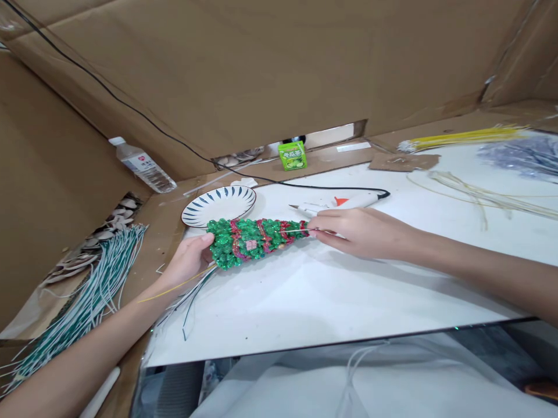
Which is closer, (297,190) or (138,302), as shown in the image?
(138,302)

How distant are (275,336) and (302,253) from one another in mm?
137

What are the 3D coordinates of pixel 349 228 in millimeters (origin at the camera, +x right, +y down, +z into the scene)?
(74, 27, 195)

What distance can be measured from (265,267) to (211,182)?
408mm

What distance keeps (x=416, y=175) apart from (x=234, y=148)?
50.0cm

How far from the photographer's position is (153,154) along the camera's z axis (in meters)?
0.55

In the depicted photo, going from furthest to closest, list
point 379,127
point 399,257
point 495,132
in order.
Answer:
1. point 379,127
2. point 495,132
3. point 399,257

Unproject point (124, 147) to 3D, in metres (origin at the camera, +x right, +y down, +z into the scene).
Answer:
(-0.403, -0.215, 0.470)

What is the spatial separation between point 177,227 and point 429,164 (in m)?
0.57

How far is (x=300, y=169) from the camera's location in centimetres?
50.8

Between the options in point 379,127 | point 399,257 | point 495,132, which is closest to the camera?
point 399,257

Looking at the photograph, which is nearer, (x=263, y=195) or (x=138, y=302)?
(x=138, y=302)

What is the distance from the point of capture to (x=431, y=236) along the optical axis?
0.614 ft

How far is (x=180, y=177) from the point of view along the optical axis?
0.63 metres

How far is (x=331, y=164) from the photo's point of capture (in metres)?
0.50

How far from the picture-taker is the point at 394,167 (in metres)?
0.41

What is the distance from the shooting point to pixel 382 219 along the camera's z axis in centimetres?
19.9

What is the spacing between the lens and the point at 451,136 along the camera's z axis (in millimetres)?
448

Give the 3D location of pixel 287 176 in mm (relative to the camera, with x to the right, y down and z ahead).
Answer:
(22, -117, 496)

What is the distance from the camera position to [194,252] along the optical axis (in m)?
0.22

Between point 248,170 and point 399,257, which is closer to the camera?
point 399,257

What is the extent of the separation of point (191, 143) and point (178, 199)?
0.727 feet

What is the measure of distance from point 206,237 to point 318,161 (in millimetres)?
428
